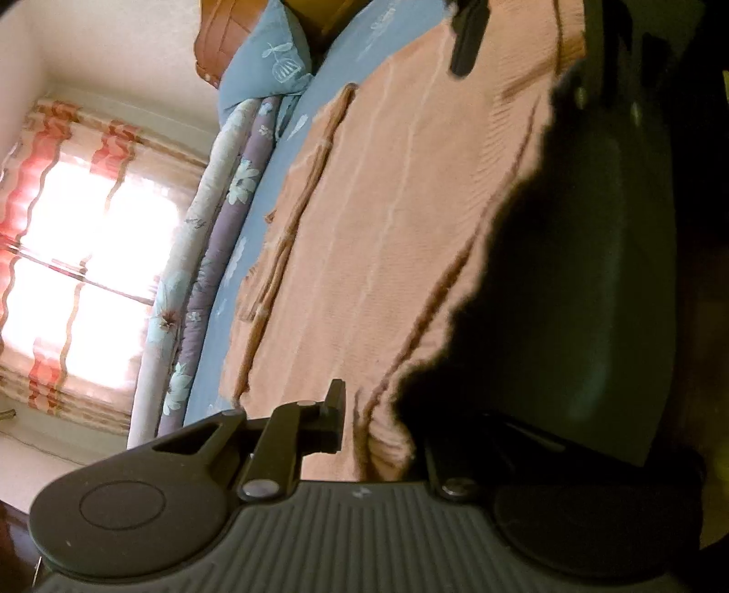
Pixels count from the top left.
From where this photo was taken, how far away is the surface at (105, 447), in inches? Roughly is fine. 75
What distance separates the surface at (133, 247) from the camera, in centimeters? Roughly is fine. 203
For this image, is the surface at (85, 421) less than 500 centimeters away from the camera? Yes
